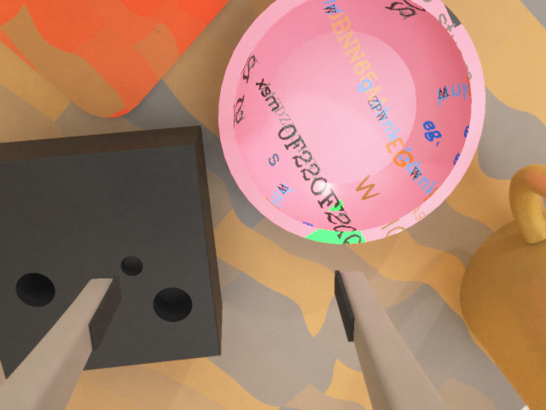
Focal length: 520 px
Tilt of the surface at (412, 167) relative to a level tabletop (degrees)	47
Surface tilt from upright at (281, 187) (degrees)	39
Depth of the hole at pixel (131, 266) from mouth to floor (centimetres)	0.5
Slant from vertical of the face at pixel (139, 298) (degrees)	90
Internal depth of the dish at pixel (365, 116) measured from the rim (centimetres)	2.0
